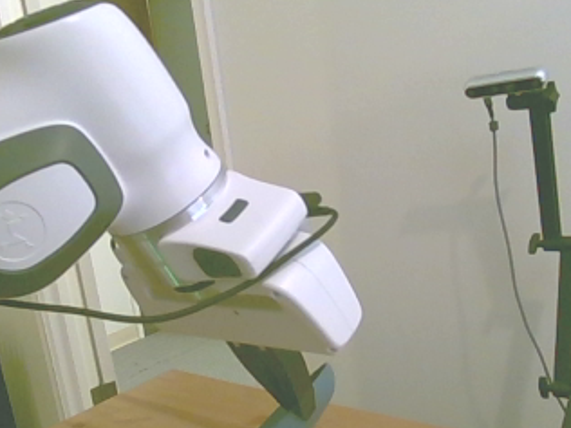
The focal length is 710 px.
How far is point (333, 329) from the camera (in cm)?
44.4
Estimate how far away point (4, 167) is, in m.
0.366
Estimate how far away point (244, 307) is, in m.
0.481
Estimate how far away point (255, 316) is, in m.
0.481
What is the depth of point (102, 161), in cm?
39.2
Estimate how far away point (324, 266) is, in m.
0.441
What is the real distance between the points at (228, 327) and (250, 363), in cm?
5.1
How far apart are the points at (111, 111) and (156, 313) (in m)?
0.209
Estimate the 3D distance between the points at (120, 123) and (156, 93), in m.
0.028
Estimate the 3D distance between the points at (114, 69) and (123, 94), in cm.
1.4
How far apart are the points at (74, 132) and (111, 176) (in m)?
0.030
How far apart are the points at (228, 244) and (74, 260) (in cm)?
8.9
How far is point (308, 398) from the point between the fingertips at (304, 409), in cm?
1.8
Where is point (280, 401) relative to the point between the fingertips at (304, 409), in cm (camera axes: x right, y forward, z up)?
-1.9, -1.2, 0.8
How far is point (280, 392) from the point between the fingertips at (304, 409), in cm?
3.5
